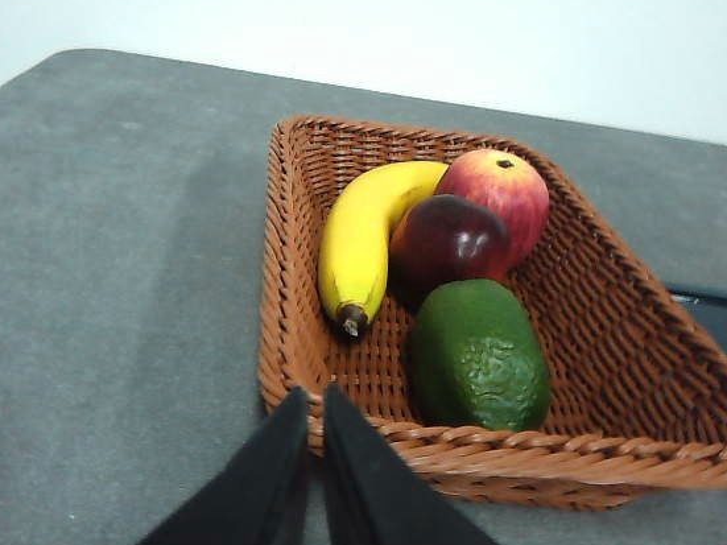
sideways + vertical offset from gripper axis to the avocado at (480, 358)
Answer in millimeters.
65 mm to the right, 51 mm down.
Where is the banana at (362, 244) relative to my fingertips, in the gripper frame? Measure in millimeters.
23 mm to the right, 31 mm down, 190 mm forward.
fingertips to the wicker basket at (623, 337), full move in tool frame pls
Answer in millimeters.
149 mm to the right, 67 mm down, 157 mm forward.
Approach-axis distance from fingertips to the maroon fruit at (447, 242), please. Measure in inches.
Approx. 7.3 in.
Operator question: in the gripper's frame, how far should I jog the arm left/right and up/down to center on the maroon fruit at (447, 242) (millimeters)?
67 mm to the right, 28 mm down.
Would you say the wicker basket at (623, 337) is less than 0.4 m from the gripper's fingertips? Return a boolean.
True
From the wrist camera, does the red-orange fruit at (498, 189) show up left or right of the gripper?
Right.
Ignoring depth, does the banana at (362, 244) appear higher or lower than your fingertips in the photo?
Higher.
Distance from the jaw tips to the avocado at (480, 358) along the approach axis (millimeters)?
Approx. 107 mm.
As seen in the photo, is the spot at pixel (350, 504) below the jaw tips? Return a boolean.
True.
